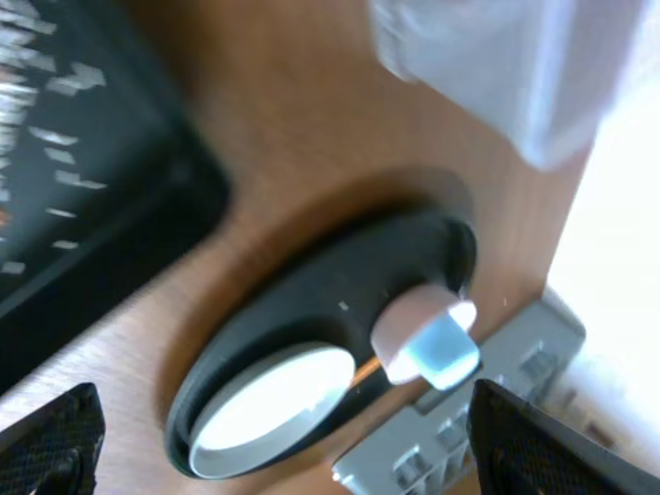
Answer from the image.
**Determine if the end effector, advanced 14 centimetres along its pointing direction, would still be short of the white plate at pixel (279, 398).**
Yes.

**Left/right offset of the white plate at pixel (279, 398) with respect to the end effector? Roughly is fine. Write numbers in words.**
Left one centimetre.

